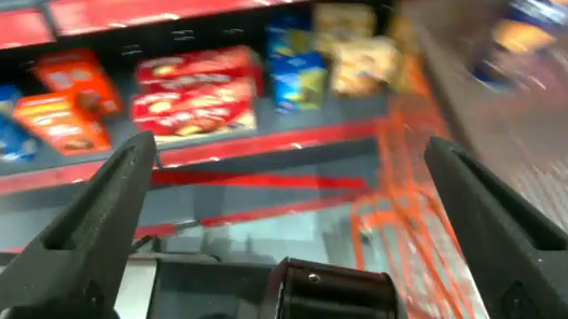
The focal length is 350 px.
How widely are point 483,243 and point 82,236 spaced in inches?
3.87

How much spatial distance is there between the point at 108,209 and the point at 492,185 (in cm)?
10.1

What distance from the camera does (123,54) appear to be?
751mm

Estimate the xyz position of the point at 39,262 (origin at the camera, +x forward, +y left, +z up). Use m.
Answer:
(0.069, 0.049, -0.021)

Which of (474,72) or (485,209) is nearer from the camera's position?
(485,209)

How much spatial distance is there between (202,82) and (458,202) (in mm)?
629

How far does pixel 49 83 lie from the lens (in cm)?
63.8

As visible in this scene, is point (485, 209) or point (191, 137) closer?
point (485, 209)

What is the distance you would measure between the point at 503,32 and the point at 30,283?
1.748 feet

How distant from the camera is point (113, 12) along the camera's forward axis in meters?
0.411

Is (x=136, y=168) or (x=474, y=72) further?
(x=474, y=72)

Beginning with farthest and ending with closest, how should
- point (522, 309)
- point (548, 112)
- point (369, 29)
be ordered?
point (369, 29) > point (548, 112) > point (522, 309)

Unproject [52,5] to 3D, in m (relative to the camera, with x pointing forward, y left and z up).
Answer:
(0.390, 0.268, 0.178)

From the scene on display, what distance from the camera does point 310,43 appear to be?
0.727 metres

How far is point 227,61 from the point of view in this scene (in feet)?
2.253

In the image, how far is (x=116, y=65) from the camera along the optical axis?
2.548ft

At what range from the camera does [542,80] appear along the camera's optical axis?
49.8cm

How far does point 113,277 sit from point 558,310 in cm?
9.6

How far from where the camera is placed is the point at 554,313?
0.071 m

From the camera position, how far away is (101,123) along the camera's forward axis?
2.445 feet

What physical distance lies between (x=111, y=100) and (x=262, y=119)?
32.1cm

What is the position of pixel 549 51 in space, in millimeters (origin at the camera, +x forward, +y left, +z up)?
(515, -378, 155)

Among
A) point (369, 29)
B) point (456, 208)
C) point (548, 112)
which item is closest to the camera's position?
point (456, 208)
